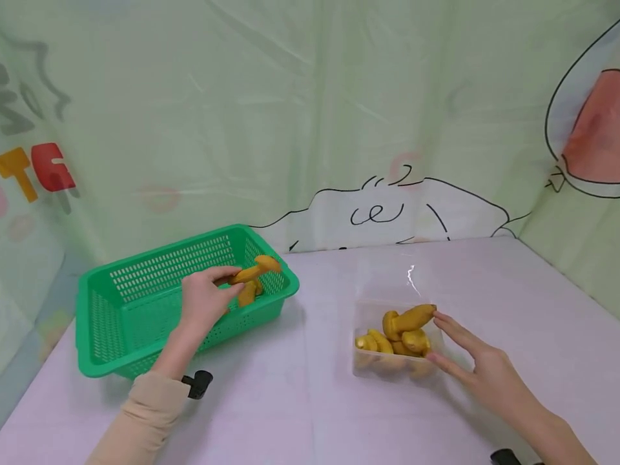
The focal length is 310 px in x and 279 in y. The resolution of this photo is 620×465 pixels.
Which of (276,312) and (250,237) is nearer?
(276,312)

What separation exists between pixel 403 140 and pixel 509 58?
19.5 centimetres

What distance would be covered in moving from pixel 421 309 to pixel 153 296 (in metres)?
0.529

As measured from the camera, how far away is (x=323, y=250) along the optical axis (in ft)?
2.469

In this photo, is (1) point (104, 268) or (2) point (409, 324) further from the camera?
(1) point (104, 268)

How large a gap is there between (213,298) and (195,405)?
0.633 feet

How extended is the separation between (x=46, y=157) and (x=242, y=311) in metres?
0.484

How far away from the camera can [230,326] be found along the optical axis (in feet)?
1.624

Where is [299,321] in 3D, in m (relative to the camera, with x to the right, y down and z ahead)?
(-0.021, 0.184, 0.580)

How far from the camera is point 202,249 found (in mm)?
661

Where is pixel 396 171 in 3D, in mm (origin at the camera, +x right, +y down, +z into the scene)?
(163, -130, 614)

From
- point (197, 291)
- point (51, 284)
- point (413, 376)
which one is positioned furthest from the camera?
point (51, 284)

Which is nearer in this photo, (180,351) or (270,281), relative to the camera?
(180,351)

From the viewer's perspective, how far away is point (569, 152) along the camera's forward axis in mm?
662

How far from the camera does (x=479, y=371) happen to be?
15.08 inches

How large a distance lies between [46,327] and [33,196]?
0.862 feet

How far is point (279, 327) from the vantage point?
566 mm

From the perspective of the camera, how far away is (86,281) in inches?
20.87

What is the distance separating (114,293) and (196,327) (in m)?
0.325

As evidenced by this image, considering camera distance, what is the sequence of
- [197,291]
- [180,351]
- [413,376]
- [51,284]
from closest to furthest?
[180,351] → [197,291] → [413,376] → [51,284]

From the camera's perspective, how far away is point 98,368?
389 mm

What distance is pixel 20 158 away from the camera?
1.566ft

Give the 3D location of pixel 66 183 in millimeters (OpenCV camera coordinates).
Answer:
(-485, -108, 569)
